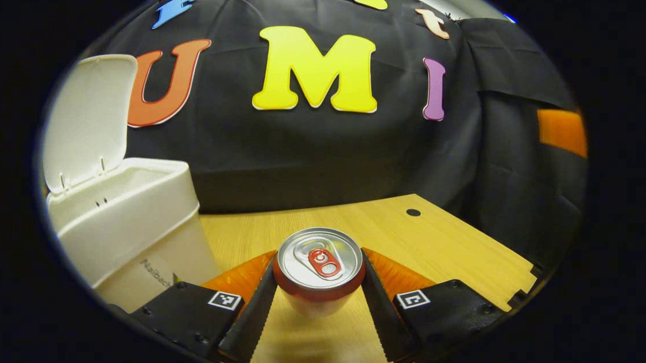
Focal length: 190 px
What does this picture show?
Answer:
A gripper holds a drink can over a light wooden surface, with an open white bin to the left and colourful letters on a black cloth behind.
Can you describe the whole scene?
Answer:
Seen through a wide fisheye lens, a gripper with black and orange fingers closes around a drink can with a red pull tab. A white bin with its lid open stands on the left beside a light wooden surface. Behind them hangs a dark cloth decorated with large colourful letters, including an orange U, a yellow M and a purple I.
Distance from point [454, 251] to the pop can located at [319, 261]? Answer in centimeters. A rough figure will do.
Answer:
The real-world distance between the pop can located at [319, 261] and point [454, 251] is approximately 44 centimetres.
